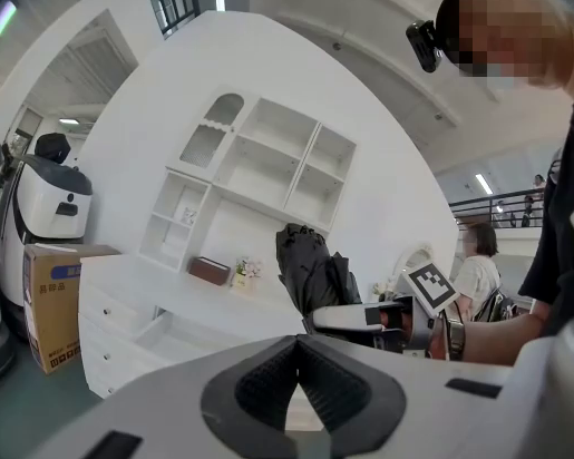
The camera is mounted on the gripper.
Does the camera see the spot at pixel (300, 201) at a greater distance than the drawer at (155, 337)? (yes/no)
yes

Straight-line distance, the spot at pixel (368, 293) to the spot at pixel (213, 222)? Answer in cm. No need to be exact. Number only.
127

